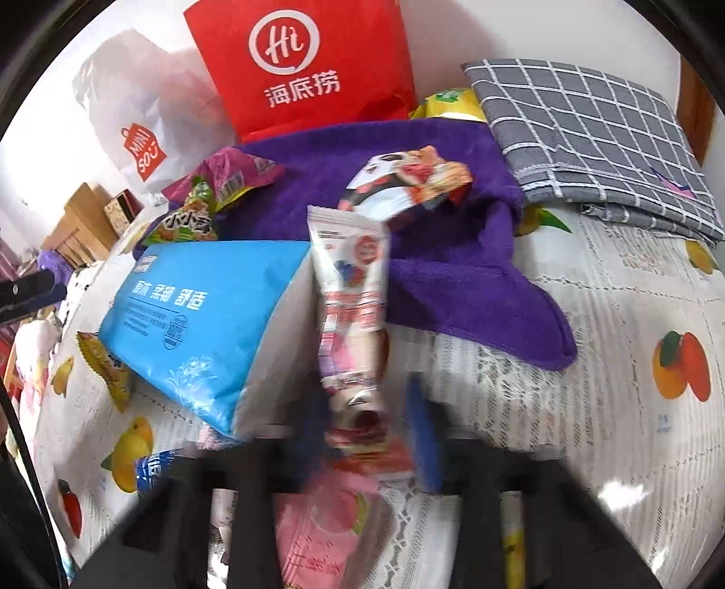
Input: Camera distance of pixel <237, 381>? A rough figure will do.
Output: 86 millimetres.
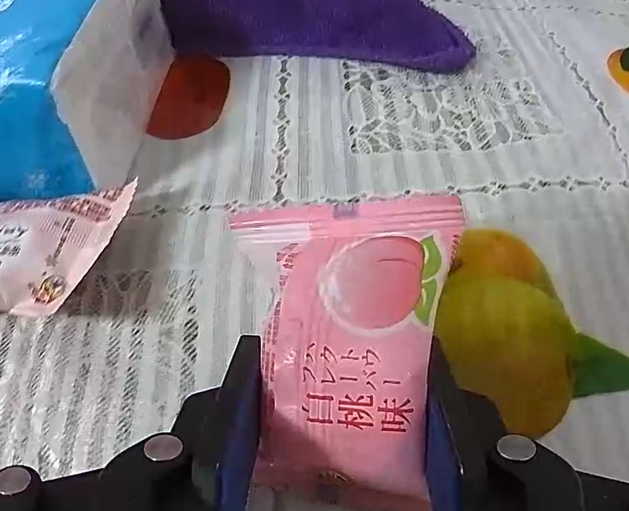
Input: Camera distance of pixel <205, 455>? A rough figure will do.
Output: 79 millimetres.
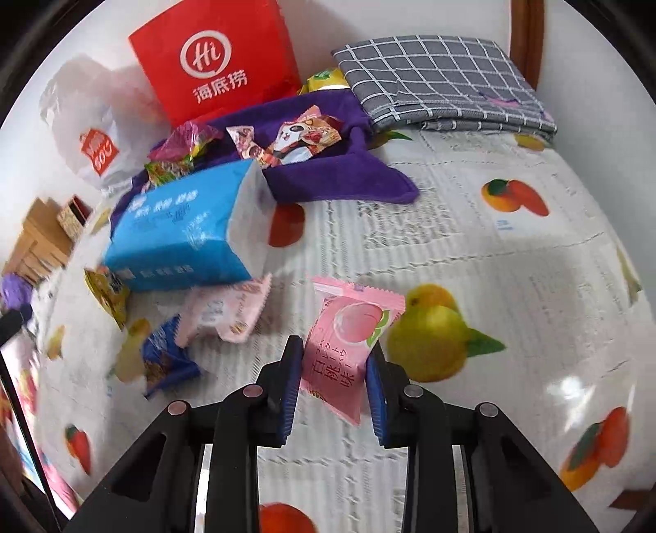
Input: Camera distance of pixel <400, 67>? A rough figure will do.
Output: 279 millimetres.
